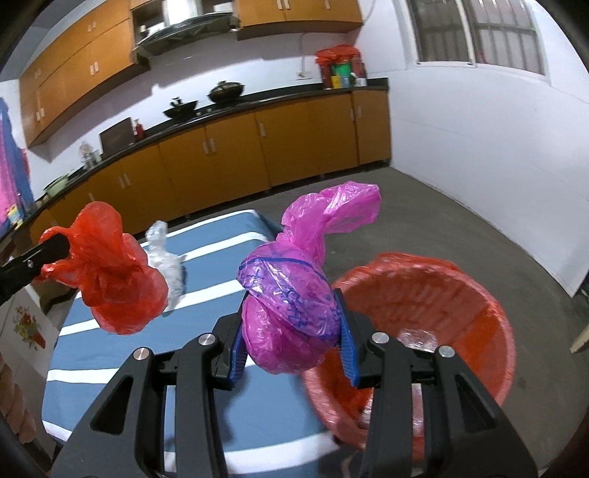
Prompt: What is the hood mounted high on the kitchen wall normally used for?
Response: Drawing away cooking smoke and fumes

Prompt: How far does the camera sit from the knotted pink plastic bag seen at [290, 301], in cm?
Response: 9cm.

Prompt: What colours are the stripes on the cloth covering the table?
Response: Blue and white

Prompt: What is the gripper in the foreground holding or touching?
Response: It is holding a crumpled pink-purple plastic bag.

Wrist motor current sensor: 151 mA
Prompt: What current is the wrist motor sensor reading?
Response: The wrist motor current sensor reads 151 mA.

